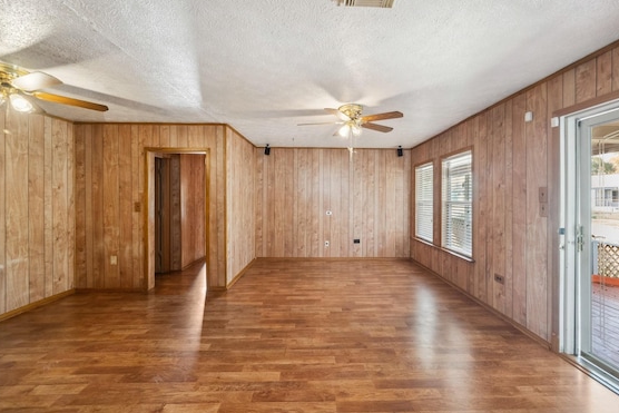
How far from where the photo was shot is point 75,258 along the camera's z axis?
4.18m

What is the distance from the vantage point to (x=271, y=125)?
4.00 metres

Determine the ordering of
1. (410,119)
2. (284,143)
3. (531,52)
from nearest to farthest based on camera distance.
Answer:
(531,52), (410,119), (284,143)

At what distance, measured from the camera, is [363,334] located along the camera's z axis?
268cm

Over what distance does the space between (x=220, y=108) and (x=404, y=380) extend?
3.40m

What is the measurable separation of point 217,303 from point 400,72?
346 centimetres

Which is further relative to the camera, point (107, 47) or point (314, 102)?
point (314, 102)

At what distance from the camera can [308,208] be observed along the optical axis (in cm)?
586

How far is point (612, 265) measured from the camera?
7.56ft

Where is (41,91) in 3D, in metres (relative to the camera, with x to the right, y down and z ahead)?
(-2.58, -1.12, 2.63)

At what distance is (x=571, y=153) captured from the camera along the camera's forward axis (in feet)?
6.93

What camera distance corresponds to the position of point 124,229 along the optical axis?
13.6 ft

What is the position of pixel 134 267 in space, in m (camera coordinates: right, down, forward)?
(-2.63, 0.91, 4.16)

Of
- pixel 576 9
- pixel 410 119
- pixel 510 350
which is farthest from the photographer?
pixel 410 119

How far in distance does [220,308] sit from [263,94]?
2.64m

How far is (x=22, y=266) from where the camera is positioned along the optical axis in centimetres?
347

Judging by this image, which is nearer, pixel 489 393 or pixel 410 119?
pixel 489 393

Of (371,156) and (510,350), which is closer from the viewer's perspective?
(510,350)

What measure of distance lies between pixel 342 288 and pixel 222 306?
1.71 metres

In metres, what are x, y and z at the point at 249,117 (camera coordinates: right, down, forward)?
(-0.81, -1.25, 3.63)

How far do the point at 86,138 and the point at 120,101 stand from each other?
157 cm

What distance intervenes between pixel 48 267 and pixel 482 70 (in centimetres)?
565

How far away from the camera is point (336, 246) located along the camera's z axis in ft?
19.2
